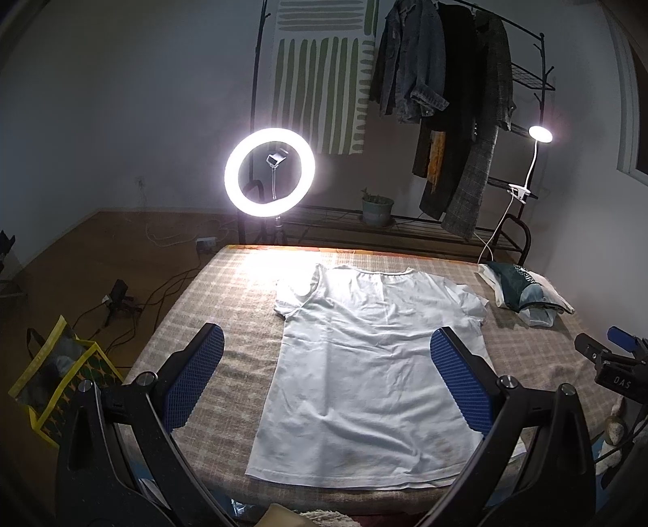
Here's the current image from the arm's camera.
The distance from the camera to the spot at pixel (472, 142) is 0.75 metres.
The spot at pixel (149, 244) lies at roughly 1.31 metres from the camera.
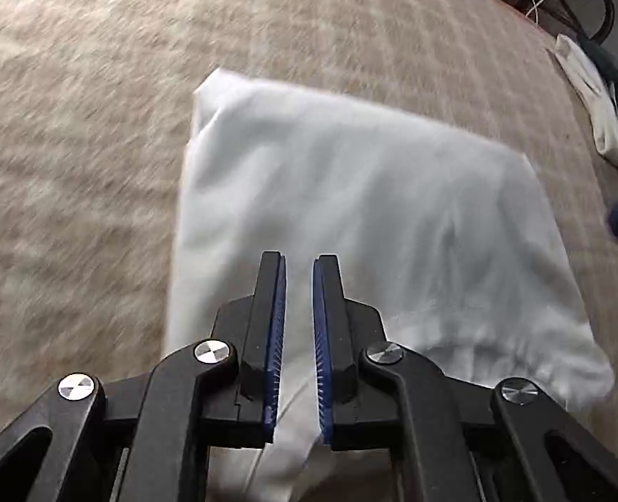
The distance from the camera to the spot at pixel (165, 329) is 0.16 metres.
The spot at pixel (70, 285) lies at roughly 0.16 metres from the camera.
